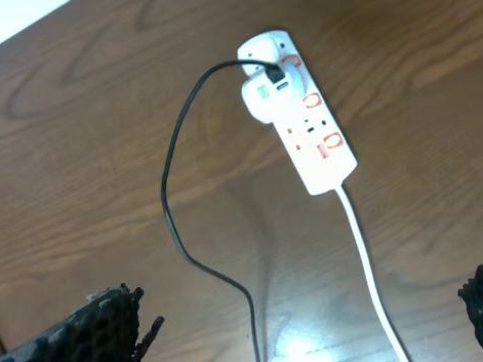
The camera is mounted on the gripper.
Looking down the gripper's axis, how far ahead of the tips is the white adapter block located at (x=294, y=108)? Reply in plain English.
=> The forward distance from the fingertips along the approach axis to the white adapter block located at (x=294, y=108) is 12.4 inches.
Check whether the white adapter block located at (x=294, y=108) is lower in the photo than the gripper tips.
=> No.
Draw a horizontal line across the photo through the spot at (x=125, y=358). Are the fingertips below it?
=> No.
